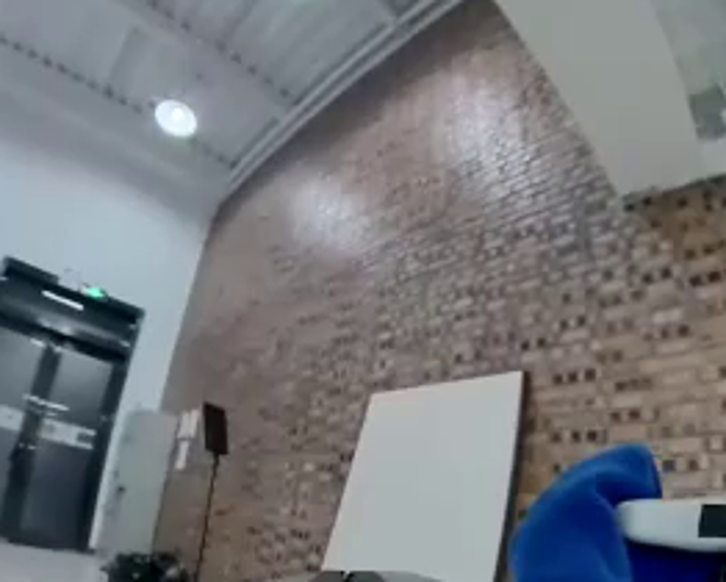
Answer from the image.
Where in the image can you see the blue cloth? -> column 586, row 533
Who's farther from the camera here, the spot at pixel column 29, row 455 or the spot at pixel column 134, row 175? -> the spot at pixel column 134, row 175
